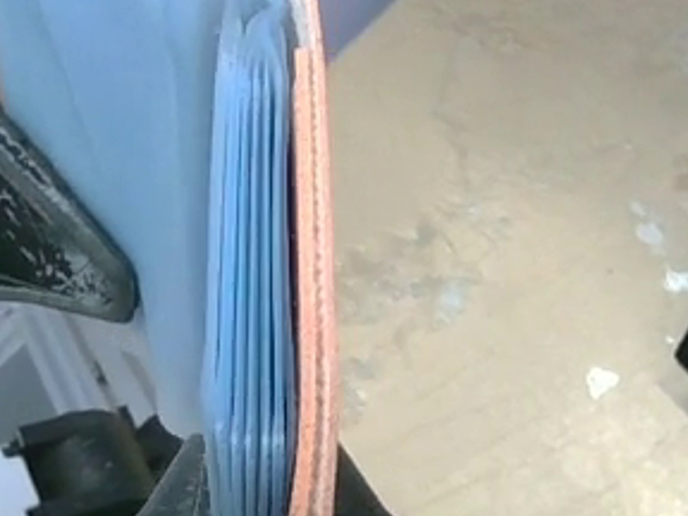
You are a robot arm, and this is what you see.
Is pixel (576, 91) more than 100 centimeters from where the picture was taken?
nope
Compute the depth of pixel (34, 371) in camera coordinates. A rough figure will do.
The depth of pixel (34, 371) is 73 centimeters.
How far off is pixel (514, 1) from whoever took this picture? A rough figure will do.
Pixel (514, 1) lies at roughly 68 centimeters from the camera.
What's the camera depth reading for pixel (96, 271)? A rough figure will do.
The distance between the lens and pixel (96, 271) is 19 centimeters.
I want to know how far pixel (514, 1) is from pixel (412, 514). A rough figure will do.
The distance from pixel (514, 1) to pixel (412, 514) is 36 centimeters.
